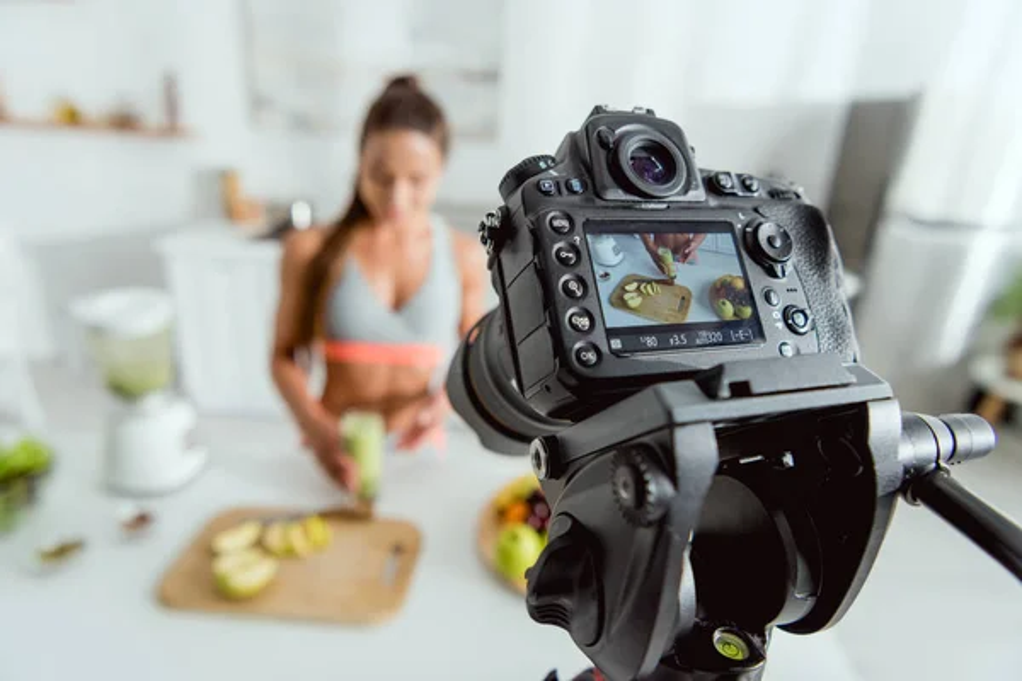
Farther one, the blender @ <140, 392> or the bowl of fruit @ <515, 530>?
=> The blender
